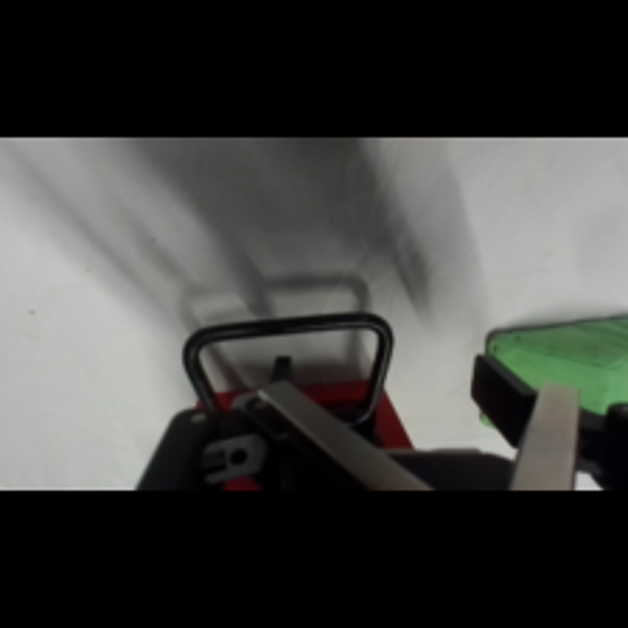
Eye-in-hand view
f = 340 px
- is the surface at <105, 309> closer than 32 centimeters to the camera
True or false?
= true
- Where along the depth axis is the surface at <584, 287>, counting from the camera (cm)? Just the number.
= 20.6
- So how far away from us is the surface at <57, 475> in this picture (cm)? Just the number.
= 23.6
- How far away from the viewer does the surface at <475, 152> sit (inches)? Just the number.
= 6.3
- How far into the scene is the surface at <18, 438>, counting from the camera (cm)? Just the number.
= 21.5
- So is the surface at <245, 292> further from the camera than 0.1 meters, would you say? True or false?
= true
